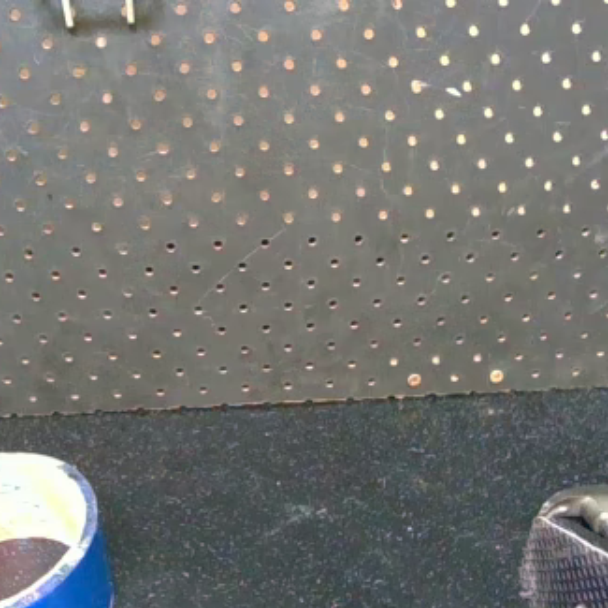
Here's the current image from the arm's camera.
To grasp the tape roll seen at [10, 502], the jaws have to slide left.
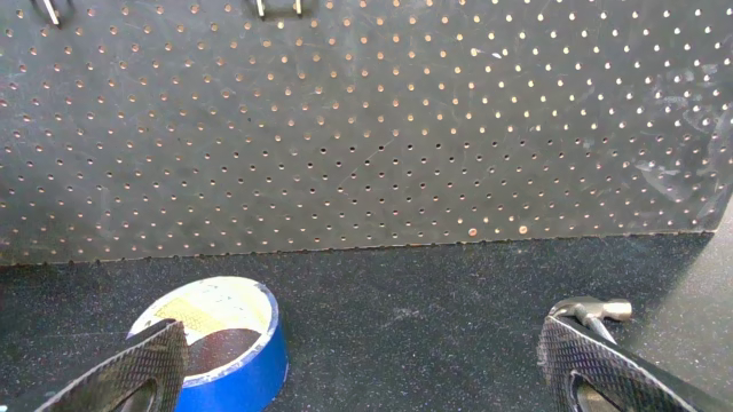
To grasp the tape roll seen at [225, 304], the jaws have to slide left.
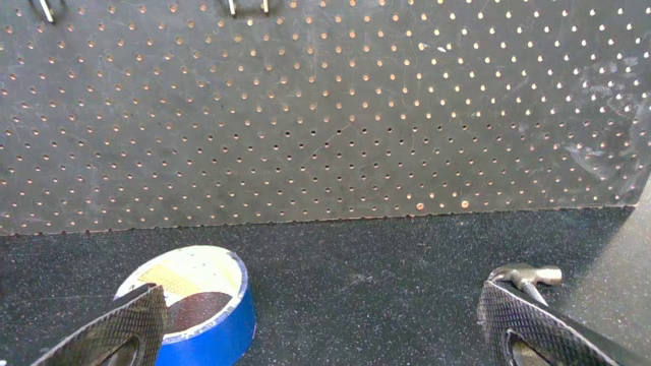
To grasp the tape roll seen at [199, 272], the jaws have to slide left.
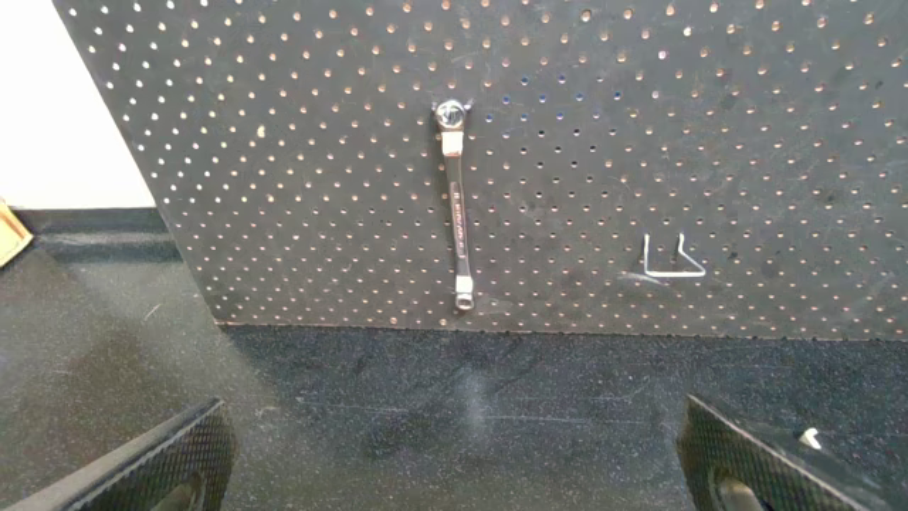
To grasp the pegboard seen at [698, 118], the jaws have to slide right.
